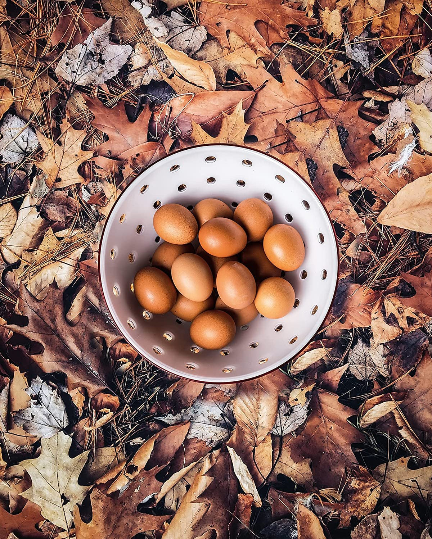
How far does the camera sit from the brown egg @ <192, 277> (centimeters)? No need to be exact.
66 cm
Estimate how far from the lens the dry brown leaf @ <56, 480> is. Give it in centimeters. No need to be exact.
64 cm
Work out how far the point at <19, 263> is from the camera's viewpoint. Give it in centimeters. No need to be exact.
69 cm
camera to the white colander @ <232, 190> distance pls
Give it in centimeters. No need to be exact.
71 cm
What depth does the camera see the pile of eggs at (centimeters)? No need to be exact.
67 cm
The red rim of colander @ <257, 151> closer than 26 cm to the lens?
no
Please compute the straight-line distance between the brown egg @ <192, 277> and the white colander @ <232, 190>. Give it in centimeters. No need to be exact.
13 cm
